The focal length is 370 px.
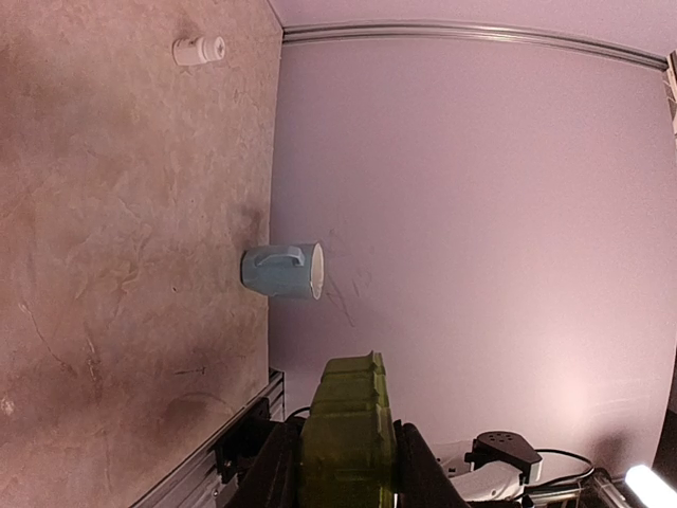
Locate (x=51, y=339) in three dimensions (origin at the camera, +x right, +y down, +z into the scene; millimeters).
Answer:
(-200, 58, 201)

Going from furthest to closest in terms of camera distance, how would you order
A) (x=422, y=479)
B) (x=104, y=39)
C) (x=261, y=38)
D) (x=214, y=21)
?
1. (x=261, y=38)
2. (x=214, y=21)
3. (x=104, y=39)
4. (x=422, y=479)

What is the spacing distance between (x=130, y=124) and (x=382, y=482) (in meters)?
0.33

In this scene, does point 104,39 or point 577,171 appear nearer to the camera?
point 104,39

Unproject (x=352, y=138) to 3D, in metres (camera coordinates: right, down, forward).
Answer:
(0.026, -0.234, 0.729)

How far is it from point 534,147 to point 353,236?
0.42 meters

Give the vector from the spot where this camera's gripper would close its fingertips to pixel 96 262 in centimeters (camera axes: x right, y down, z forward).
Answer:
(-19.2, -4.4, 15.7)

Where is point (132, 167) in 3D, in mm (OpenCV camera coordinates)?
(-183, -77, 290)

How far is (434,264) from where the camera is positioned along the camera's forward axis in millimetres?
704

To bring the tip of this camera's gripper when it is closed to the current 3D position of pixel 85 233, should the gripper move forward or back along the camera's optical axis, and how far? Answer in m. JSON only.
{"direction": "forward", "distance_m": 0.143}

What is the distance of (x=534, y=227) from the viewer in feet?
2.21

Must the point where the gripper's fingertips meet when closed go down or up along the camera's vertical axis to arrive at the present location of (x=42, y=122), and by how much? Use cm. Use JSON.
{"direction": "up", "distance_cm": 13.9}

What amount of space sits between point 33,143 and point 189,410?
326 millimetres

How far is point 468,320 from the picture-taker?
27.31 inches

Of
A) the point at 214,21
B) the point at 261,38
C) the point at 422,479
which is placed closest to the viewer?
the point at 422,479

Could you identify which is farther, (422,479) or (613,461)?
(613,461)

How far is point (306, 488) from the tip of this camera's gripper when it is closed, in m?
0.03

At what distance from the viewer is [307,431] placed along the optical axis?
87mm

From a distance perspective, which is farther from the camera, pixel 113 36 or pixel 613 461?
pixel 613 461

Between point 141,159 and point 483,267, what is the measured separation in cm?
61.2

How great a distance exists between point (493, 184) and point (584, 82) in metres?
0.35

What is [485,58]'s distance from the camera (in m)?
0.69

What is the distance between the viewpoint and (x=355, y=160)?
0.73 meters

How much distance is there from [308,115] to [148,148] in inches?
19.11

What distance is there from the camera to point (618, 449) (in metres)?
0.63

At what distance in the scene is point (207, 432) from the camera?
16.60 inches

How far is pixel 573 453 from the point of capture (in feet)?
2.12
